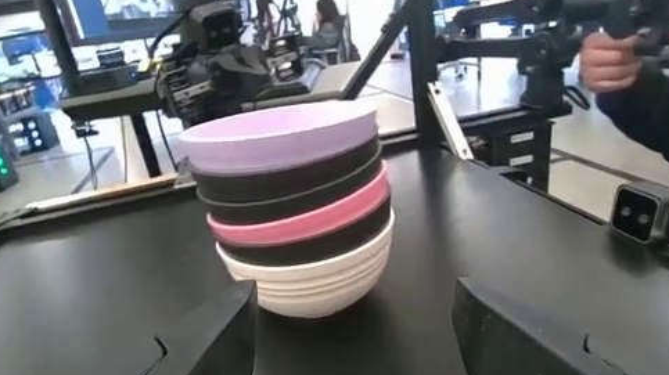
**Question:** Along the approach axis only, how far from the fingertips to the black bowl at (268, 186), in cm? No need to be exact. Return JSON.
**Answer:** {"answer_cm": 19}

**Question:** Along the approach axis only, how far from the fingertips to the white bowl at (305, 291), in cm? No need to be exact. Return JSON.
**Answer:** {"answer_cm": 19}

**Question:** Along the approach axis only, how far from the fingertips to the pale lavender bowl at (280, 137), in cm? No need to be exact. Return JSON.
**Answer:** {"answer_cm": 18}

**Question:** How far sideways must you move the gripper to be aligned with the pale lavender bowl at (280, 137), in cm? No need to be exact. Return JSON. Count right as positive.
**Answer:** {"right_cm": -3}

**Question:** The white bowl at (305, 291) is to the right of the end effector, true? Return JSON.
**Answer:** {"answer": false}

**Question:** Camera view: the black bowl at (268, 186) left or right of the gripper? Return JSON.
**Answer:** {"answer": "left"}

